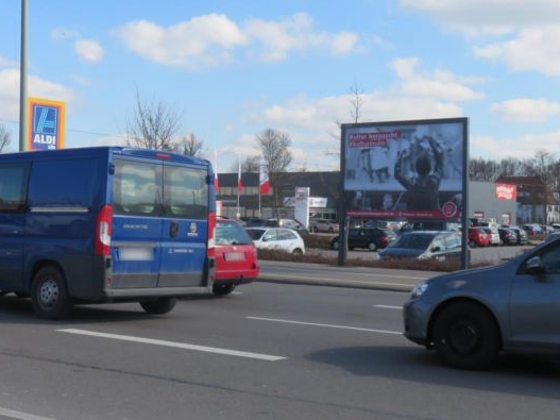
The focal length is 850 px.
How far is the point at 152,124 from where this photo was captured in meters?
46.2

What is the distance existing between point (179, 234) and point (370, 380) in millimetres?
4849

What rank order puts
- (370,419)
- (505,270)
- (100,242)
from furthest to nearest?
(100,242), (505,270), (370,419)

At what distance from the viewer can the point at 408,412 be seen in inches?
271

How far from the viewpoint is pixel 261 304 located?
1499cm

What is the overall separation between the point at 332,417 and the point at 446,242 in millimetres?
23158

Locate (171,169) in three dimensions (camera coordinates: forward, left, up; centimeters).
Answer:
(1219, 155, 58)

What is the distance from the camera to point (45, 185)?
39.2 feet

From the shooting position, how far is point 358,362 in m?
9.09

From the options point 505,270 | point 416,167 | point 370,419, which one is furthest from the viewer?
point 416,167

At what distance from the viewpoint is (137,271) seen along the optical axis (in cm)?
1168

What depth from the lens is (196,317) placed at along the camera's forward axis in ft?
42.3

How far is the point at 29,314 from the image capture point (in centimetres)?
1284

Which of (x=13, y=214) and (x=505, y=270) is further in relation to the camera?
(x=13, y=214)

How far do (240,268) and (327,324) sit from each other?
14.0 feet

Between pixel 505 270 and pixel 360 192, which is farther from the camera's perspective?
pixel 360 192

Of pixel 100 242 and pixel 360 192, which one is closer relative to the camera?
pixel 100 242

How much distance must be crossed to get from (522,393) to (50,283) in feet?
22.8

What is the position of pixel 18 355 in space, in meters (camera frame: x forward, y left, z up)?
(9.23, 2.80, -1.56)

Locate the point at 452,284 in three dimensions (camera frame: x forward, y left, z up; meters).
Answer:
(8.71, -1.76, -0.76)

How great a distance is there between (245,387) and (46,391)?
1743 millimetres

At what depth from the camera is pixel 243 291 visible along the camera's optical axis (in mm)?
17615

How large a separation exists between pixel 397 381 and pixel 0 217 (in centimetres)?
702
